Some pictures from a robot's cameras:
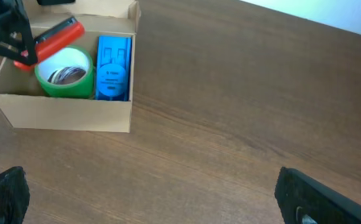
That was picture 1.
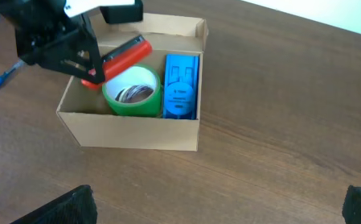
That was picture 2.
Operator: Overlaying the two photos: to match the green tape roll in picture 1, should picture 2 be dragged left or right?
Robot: left
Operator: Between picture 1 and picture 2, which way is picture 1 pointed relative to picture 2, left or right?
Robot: right
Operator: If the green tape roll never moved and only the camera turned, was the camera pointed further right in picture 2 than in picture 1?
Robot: no
